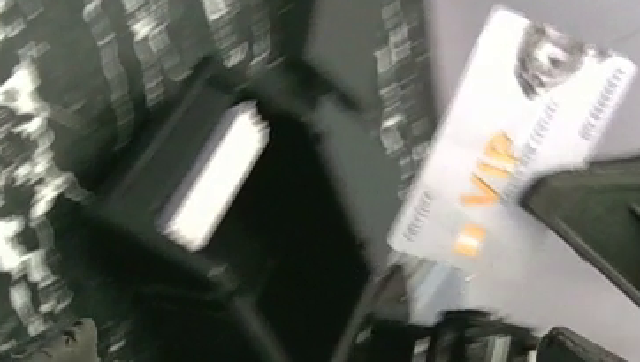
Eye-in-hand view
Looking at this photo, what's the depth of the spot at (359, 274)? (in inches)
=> 20 inches.
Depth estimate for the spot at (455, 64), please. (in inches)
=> 31 inches.
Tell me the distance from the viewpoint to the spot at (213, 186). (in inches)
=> 15 inches.
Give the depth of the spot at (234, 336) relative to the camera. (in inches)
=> 15 inches.
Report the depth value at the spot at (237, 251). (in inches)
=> 19 inches.
